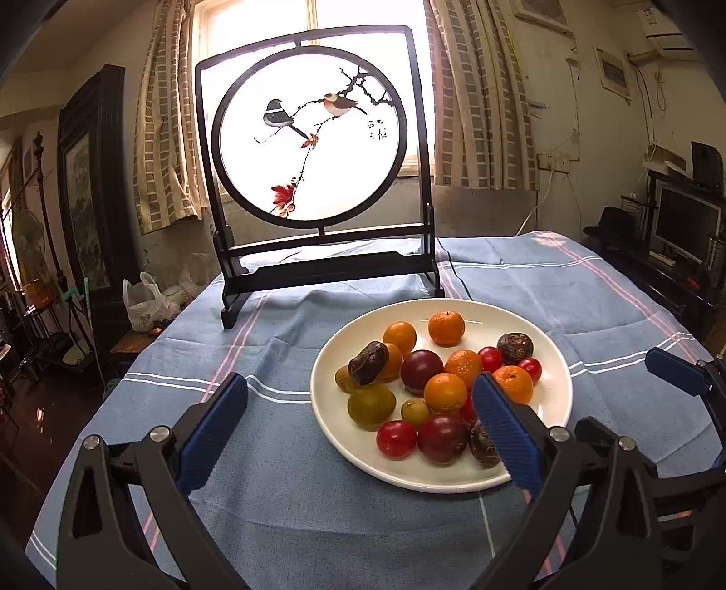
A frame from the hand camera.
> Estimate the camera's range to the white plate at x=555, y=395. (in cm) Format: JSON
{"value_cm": 20.1}
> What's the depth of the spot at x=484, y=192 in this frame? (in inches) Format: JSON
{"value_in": 40.1}
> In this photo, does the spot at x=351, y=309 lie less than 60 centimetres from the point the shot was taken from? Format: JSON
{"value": true}
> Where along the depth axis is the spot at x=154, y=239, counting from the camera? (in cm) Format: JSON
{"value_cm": 116.4}
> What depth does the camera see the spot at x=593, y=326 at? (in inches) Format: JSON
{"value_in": 11.9}
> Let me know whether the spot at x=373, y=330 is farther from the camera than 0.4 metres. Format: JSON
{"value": false}
